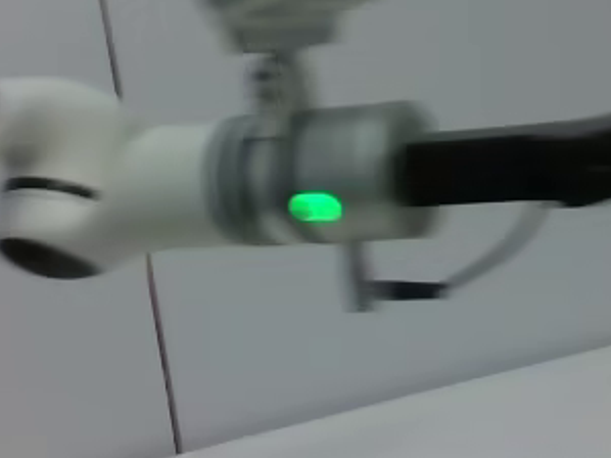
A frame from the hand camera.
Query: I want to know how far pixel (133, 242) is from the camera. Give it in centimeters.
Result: 57.8 centimeters
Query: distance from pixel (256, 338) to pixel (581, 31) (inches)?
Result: 13.4 inches
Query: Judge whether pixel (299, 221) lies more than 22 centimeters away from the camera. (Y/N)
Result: Y
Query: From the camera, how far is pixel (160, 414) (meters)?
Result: 0.891 meters
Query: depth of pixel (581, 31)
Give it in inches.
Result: 36.9 inches
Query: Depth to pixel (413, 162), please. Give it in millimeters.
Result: 500 millimeters
